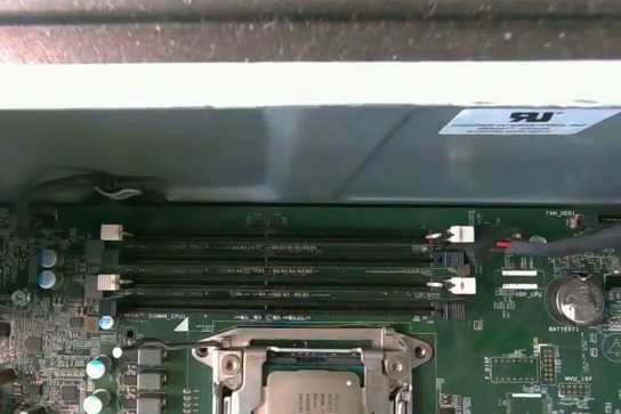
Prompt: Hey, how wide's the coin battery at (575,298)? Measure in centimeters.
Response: 2.2 centimeters or so.

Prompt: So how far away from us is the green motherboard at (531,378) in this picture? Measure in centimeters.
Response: Roughly 19.4 centimeters from the viewpoint.

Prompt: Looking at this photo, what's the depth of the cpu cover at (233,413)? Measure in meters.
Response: It's 0.189 meters away.

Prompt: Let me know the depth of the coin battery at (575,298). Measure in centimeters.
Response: The coin battery at (575,298) sits about 19.0 centimeters away.

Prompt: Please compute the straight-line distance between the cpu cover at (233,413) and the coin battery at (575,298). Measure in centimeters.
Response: Best guess: 15.2 centimeters.

